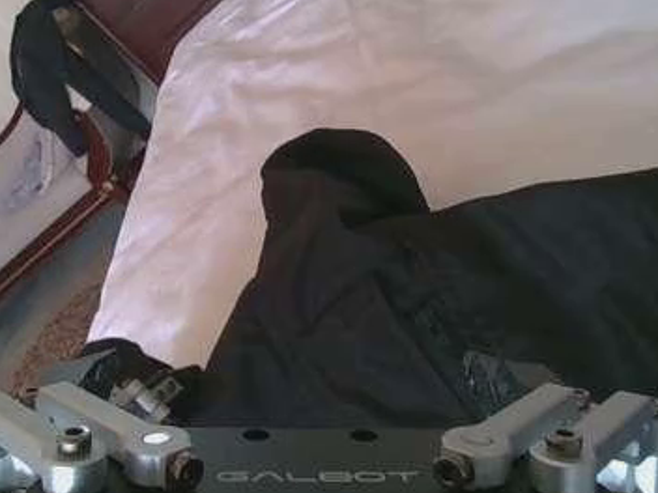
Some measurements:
Question: By how much does the camera's distance to pixel x=49, y=0 exceed its distance to pixel x=634, y=23? Answer in inches. Roughly is fine. Tell me briefly.
Answer: Roughly 87 inches farther from the camera.

Question: Does pixel x=429, y=387 appear deeper in the image than pixel x=311, y=105?
Answer: no

Question: So which is further, pixel x=184, y=251 or pixel x=457, y=77? Tell me briefly.
Answer: Farther: pixel x=184, y=251

Question: What distance separates pixel x=429, y=387 from pixel x=634, y=23? Answer in inches. Roughly is fine. Tell me briefly.
Answer: They're about 12 inches apart.

Question: How far back from the lens is pixel x=369, y=169? Answer in inches. Roughly is fine. Tell me briefly.
Answer: Somewhere near 17 inches.

Question: What's the 3D distance pixel x=184, y=251 to pixel x=49, y=0? Answer in inches. Roughly is fine. Tell me briefly.
Answer: The distance is about 95 inches.

